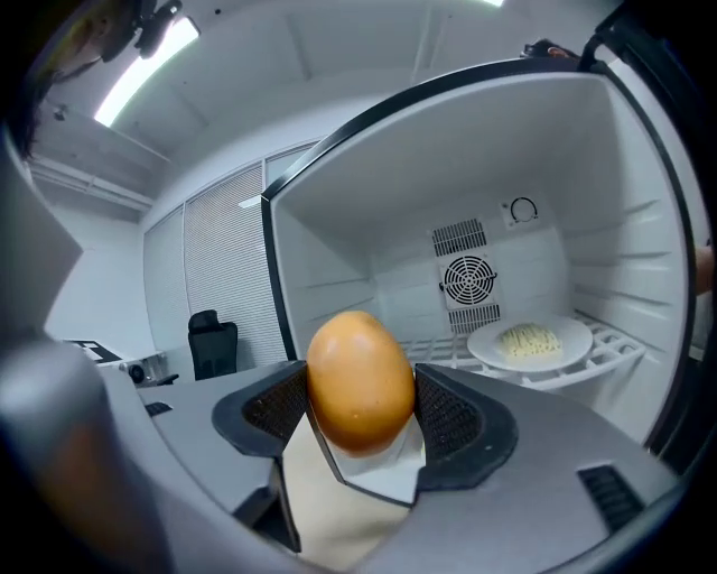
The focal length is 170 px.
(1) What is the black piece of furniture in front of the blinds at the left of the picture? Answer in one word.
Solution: chair
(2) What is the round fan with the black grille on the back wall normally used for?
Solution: It is used to move air around.
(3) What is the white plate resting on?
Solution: a white wire rack
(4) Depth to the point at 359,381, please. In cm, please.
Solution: 7.4 centimetres.
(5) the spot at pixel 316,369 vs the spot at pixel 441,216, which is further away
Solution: The spot at pixel 441,216.
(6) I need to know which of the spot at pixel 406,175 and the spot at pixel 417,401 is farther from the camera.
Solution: The spot at pixel 406,175.
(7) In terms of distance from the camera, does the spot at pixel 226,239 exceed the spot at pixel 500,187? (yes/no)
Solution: Yes.
